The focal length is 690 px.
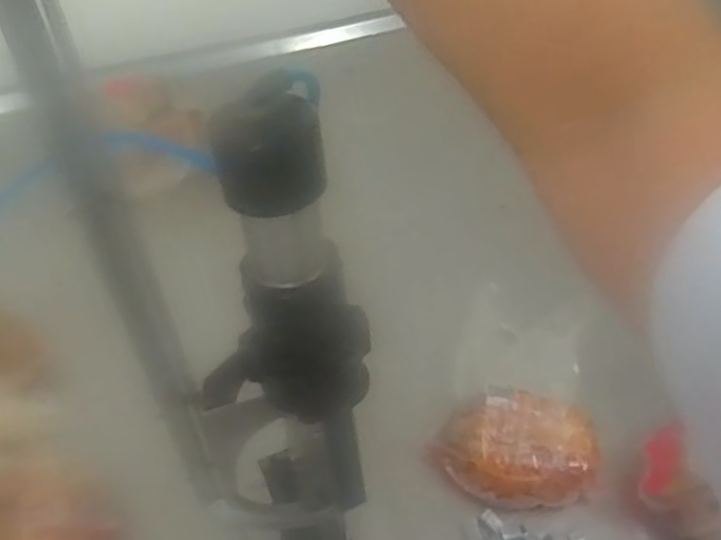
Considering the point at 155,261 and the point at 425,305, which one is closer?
the point at 155,261

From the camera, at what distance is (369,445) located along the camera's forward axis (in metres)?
0.771

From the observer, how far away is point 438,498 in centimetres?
76.4

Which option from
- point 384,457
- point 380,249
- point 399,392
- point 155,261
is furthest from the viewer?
point 380,249

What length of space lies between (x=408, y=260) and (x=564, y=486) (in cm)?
37.0

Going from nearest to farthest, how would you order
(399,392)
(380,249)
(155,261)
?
1. (155,261)
2. (399,392)
3. (380,249)

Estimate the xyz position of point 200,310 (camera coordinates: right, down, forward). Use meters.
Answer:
(-0.162, 0.041, 0.701)

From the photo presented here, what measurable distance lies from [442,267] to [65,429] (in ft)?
1.684

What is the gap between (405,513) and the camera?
2.448ft

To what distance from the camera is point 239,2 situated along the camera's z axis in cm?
52.6

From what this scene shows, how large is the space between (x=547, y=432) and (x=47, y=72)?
605 millimetres

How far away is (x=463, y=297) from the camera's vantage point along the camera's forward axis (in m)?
0.952

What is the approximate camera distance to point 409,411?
87.4cm

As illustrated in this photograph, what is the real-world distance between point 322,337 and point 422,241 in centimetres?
53.9

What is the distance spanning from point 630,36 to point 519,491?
61.7cm

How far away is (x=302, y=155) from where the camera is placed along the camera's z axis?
380 millimetres

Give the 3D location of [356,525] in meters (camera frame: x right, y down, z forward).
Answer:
(-0.004, 0.265, 0.719)

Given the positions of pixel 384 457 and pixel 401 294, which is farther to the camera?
pixel 401 294

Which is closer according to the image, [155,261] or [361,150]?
[155,261]

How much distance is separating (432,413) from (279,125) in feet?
1.923

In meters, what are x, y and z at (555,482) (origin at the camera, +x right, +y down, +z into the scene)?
(0.207, 0.225, 0.735)

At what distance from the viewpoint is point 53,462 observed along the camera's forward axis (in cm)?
72.0

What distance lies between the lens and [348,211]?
0.984m
